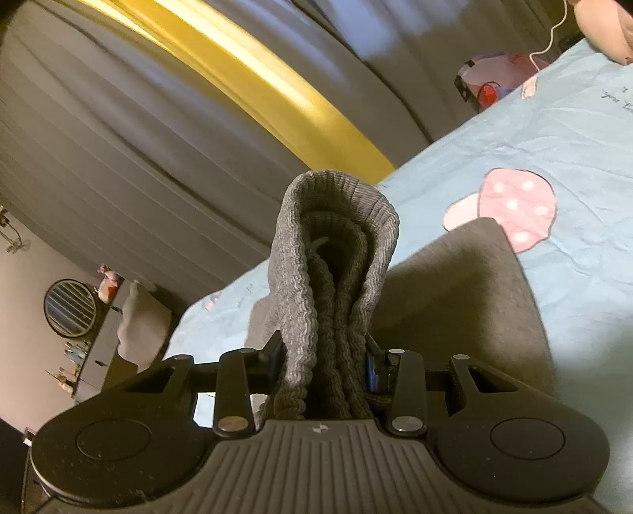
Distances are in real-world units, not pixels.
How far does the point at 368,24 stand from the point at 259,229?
0.936 m

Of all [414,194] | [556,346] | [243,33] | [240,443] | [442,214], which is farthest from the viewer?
[243,33]

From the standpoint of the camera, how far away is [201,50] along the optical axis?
0.758m

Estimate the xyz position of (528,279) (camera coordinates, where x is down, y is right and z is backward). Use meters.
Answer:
(0.010, 0.185, -0.222)

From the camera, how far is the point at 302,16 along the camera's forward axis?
2.202 ft

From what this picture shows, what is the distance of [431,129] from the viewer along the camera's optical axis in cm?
97.1

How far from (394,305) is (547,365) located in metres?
0.152

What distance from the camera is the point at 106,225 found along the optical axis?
4.139ft

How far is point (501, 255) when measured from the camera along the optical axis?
224 millimetres

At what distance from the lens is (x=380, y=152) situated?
1.024m

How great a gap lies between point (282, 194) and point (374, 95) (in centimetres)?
53.4

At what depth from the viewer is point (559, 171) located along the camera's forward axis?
9.16 inches

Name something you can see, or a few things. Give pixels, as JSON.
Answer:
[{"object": "grey pants", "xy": [337, 257]}, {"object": "blue bedsheet", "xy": [574, 130]}]

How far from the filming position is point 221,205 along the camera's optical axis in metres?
1.166

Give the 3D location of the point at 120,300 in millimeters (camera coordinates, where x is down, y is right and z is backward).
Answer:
(210, -1313, -1548)

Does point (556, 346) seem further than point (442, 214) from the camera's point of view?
No

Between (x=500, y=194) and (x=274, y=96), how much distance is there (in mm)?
889

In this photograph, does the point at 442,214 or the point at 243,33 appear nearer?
the point at 442,214
